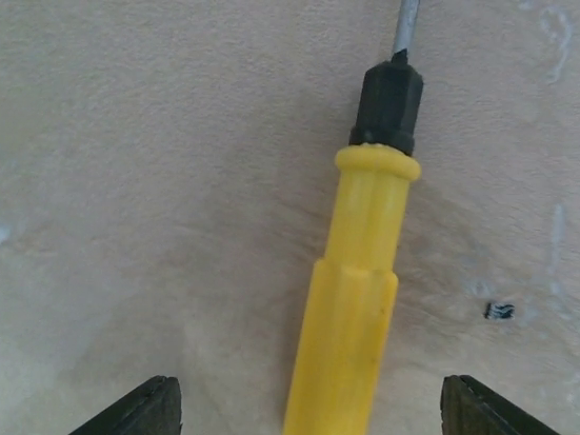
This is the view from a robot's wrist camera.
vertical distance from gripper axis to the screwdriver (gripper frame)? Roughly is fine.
Up by 3 cm.

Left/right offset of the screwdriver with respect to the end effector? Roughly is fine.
Right by 1 cm.

